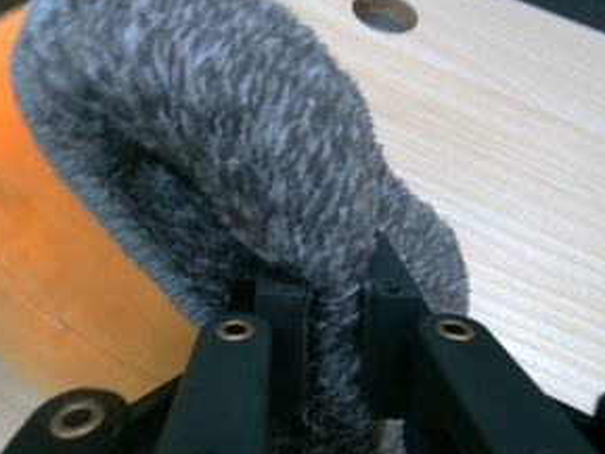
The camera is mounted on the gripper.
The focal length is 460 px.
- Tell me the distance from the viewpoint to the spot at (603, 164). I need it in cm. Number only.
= 29.2
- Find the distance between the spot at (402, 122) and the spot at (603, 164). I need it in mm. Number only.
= 130
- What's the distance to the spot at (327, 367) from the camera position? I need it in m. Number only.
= 0.082
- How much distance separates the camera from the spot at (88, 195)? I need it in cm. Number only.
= 8.5
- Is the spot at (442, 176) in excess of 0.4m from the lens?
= no
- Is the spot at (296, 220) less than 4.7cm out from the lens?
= no
